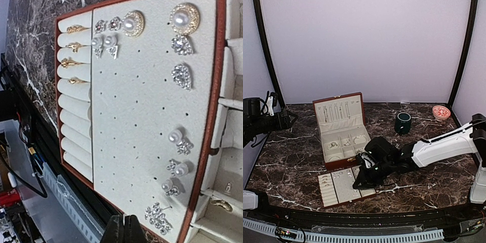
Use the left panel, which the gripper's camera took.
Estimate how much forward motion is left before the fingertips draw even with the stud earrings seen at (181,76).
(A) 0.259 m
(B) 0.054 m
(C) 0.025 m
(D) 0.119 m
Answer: (C) 0.025 m
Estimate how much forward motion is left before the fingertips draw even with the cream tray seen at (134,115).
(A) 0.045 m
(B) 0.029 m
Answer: (A) 0.045 m
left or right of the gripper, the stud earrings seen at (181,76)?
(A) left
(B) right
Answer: (B) right
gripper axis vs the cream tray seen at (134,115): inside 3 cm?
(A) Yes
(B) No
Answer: (B) No
